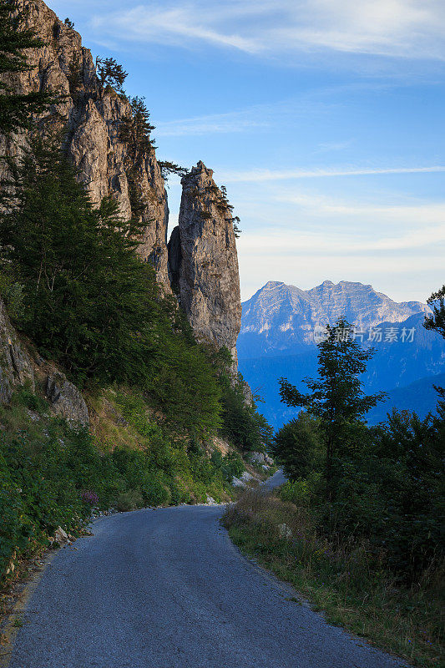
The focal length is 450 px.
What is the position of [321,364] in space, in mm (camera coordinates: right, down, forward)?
(3919, 1202, 17594)

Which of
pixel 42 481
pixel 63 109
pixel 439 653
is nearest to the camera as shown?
pixel 439 653

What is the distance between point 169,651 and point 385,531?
584cm

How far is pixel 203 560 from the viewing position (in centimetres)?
947

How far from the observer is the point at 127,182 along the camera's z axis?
68438mm

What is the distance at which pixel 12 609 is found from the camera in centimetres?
595

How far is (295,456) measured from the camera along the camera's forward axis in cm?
4088

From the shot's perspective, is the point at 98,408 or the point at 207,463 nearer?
the point at 98,408

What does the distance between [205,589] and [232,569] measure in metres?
1.66

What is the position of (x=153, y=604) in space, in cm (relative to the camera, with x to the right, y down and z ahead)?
(-102, 400, 658)

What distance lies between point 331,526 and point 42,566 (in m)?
6.74

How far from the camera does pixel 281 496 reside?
26.7 m

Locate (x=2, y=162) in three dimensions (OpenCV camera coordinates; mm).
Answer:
(-18476, -14436, 37531)

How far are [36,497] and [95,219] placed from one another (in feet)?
66.7

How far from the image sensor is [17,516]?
25.1 feet

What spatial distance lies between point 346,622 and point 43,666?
4089mm

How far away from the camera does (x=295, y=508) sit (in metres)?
15.6

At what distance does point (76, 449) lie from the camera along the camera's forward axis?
18.8 m

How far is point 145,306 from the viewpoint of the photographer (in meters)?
27.8

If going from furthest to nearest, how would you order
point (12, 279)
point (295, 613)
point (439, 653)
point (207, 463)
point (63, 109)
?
point (63, 109) → point (207, 463) → point (12, 279) → point (295, 613) → point (439, 653)

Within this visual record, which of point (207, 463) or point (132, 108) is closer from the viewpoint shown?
point (207, 463)

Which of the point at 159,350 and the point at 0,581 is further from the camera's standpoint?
the point at 159,350

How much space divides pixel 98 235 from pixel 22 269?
4627mm
